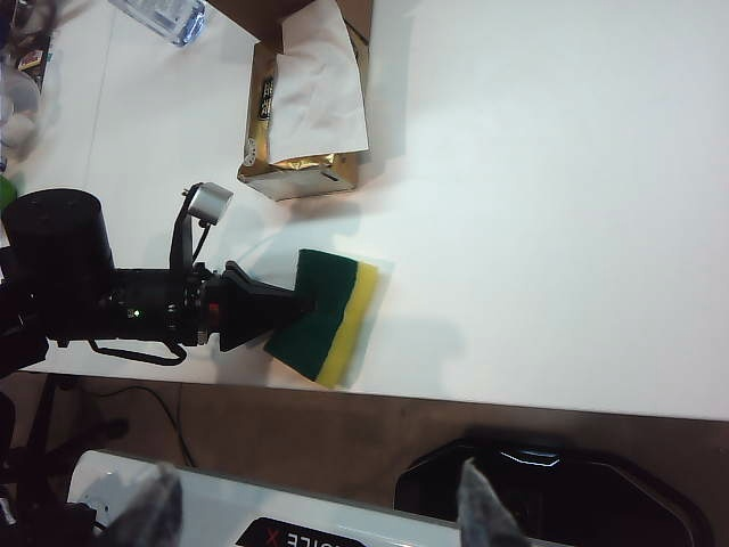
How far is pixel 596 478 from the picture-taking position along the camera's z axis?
0.910 metres

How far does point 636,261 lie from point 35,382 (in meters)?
2.347

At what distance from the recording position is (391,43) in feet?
1.544

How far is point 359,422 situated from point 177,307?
98.7 cm

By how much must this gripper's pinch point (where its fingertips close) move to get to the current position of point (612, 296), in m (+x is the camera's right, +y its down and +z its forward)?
(0.163, -0.021, 0.237)

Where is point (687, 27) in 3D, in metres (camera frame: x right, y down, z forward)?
(0.207, -0.160, 0.339)

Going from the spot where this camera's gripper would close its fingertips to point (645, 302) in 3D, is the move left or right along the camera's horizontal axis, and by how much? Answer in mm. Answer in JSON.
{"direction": "right", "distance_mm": 178}

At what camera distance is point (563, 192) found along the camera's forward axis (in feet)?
1.188

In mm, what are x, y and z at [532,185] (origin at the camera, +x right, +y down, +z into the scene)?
(116, -63, 375)

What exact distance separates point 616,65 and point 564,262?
0.141m

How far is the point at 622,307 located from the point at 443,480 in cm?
86.3

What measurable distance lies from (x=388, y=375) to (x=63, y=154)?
0.641 metres

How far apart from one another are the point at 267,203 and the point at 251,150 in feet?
0.254

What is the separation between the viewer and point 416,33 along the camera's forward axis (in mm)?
457

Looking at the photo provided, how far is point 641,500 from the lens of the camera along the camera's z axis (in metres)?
0.860

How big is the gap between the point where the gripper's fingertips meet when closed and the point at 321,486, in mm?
1336

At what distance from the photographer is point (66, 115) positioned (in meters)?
0.782

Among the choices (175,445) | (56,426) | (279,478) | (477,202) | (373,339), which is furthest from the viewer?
(56,426)

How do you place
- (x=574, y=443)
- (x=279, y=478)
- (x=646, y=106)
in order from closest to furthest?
1. (x=646, y=106)
2. (x=574, y=443)
3. (x=279, y=478)

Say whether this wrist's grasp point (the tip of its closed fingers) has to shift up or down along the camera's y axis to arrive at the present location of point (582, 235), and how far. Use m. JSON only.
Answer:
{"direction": "up", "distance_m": 0.062}

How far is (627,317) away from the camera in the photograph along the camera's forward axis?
12.82 inches

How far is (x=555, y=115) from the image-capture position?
376mm

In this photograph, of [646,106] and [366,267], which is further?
[366,267]

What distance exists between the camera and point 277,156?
1.424 ft

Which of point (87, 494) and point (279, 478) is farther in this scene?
point (279, 478)

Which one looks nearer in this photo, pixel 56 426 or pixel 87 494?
pixel 87 494

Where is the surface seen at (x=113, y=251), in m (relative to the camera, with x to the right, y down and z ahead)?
(-0.320, -0.026, 0.646)
